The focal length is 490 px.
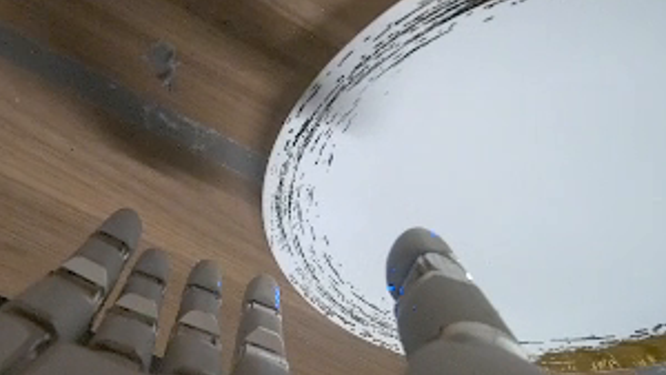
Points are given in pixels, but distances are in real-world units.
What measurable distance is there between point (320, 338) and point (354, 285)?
0.270 feet

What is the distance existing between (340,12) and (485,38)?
51 millimetres

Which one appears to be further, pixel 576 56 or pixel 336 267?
pixel 336 267

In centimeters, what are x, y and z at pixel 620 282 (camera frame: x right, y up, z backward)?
(14.5, -4.9, -28.7)

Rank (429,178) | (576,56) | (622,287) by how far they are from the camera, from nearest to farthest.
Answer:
(576,56), (429,178), (622,287)

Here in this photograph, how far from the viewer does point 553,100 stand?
0.21 meters

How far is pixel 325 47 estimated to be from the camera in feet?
0.65

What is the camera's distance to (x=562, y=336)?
320 mm

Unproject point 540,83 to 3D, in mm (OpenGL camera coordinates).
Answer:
(73, 33, -207)

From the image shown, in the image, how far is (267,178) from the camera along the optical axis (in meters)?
0.23

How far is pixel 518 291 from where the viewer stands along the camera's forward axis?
297 mm

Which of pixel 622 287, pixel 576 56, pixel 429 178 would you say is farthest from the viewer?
pixel 622 287

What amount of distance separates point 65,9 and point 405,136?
0.15 meters

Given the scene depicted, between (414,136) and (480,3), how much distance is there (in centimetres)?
5.6

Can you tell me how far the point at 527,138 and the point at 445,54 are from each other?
5.4cm

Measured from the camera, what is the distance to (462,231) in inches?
10.45

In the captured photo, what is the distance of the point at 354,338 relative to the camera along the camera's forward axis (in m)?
0.35

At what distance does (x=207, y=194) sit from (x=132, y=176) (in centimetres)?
4.1

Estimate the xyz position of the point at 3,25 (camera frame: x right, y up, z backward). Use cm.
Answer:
(-13.6, 6.2, -19.0)

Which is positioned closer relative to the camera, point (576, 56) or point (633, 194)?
point (576, 56)

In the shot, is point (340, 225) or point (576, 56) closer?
point (576, 56)

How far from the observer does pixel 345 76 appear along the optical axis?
0.644 feet

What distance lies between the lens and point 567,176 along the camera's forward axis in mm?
239
